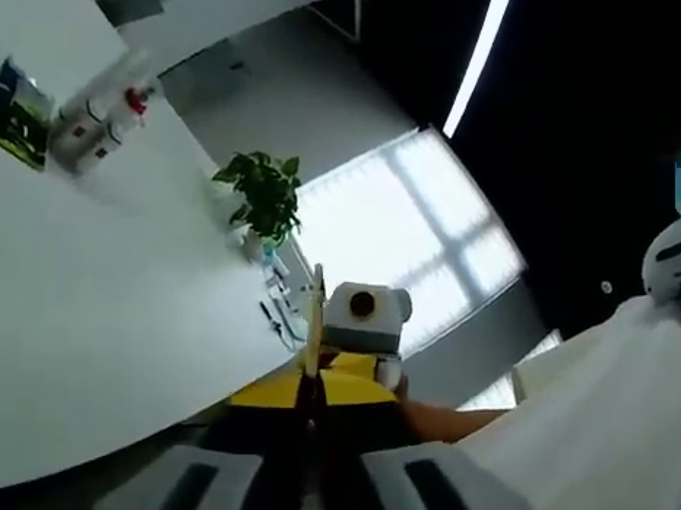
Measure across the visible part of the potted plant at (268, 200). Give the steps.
Real span ≈ 36.5 cm
Edges: (250, 154), (284, 240)
Span in pixels = √((284 - 250)² + (240 - 154)²) = 92 px
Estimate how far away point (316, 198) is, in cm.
277.5
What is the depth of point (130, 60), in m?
0.288
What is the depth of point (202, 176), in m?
1.190
